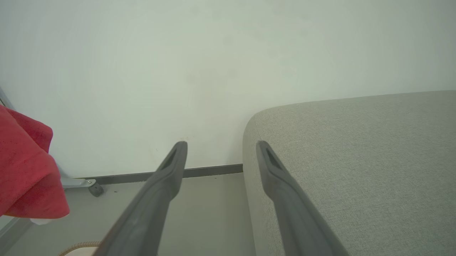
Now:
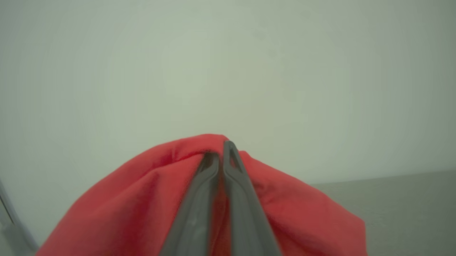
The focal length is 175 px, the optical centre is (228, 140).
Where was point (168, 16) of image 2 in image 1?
out of view
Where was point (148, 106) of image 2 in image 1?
[149, 19]
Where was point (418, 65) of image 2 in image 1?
out of view
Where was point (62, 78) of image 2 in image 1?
out of view
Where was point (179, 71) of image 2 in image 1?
out of view
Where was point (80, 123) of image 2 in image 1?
[80, 43]
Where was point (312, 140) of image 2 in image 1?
[317, 56]
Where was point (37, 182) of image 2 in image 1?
[47, 112]
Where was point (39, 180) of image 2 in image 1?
[49, 109]
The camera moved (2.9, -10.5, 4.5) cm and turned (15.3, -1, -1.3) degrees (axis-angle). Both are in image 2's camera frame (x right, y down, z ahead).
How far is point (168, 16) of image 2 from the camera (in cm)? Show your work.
Same point in image 1: out of view, so can't triangulate
Estimated depth ≈ 43.5 cm
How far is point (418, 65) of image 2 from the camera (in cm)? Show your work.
Same point in image 1: out of view, so can't triangulate
Estimated depth ≈ 44.2 cm
